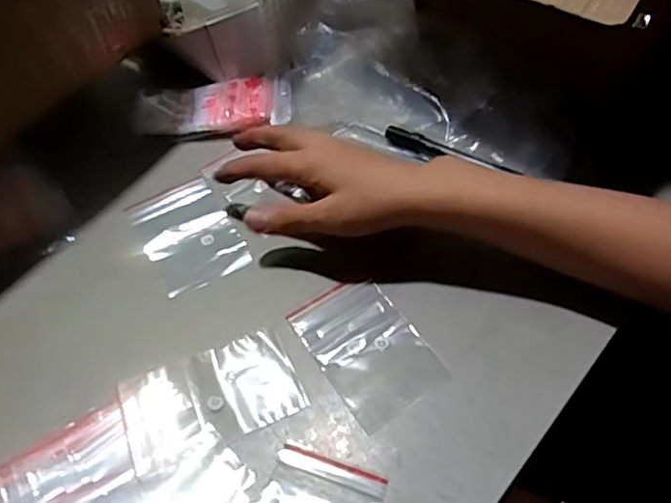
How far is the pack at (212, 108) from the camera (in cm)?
55.1
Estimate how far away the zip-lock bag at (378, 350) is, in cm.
41.5
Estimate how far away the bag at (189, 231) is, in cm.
47.6
